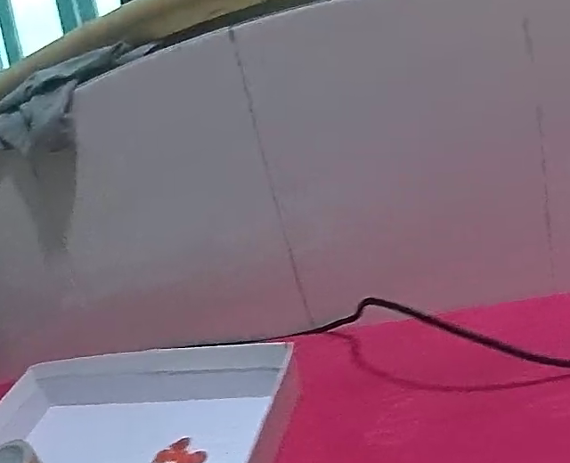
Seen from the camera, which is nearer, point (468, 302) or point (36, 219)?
point (468, 302)

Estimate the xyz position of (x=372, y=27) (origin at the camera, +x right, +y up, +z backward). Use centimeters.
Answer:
(5.2, 14.3, -35.8)

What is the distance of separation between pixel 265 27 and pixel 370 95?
0.292 feet

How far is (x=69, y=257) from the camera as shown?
18.12 inches

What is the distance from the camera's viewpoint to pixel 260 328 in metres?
0.448

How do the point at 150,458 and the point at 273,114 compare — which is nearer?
the point at 150,458

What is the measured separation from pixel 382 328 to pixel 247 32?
0.244 m

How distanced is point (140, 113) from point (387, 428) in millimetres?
290

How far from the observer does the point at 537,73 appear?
1.122 ft

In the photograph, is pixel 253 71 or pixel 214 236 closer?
pixel 253 71

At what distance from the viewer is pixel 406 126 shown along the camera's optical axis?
0.374 meters

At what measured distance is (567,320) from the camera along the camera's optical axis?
0.347 meters

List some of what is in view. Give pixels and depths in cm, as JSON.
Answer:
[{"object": "tray", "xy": [272, 434], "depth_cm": 29.6}]

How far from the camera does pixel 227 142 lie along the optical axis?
40.2 cm

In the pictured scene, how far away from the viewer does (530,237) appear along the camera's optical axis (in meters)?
0.378

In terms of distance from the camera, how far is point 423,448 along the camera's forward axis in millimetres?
276

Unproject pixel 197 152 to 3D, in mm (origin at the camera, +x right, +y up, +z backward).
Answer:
(-67, 61, -409)

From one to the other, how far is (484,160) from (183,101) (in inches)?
8.65
